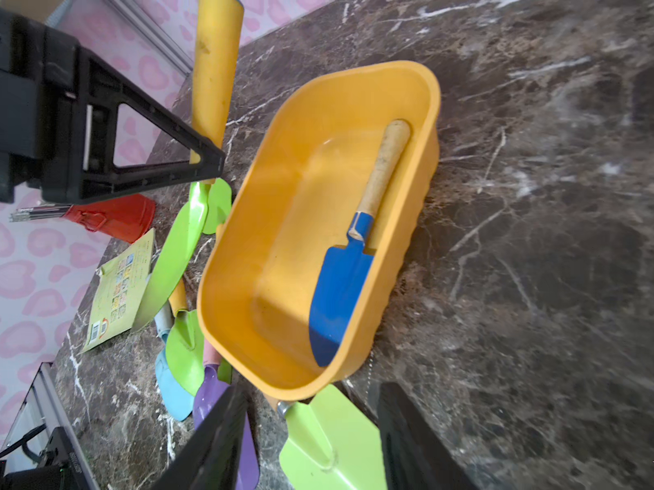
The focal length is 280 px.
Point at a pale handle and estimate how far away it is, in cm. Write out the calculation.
Pixel: (397, 131)
Endpoints: (365, 213), (402, 120)
Apparent size = sqrt((402 - 365)^2 + (213 - 120)^2) = 100 px
Real size: about 8.5 cm
Depth = focal length * real size / apparent size = 280 * 8.5 / 100 = 23.8 cm
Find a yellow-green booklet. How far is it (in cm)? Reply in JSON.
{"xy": [122, 272], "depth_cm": 50.7}
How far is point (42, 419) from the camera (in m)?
0.499
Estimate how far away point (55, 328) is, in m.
0.599
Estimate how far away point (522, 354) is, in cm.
16.6
